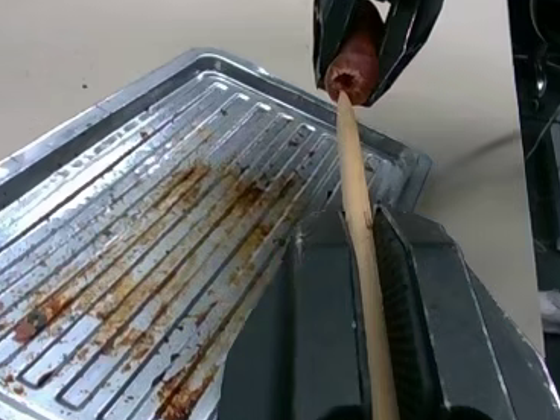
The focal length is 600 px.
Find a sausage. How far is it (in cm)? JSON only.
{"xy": [353, 72], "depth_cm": 17.0}
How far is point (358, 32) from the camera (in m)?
0.182
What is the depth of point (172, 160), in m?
0.254
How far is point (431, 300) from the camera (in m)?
0.068
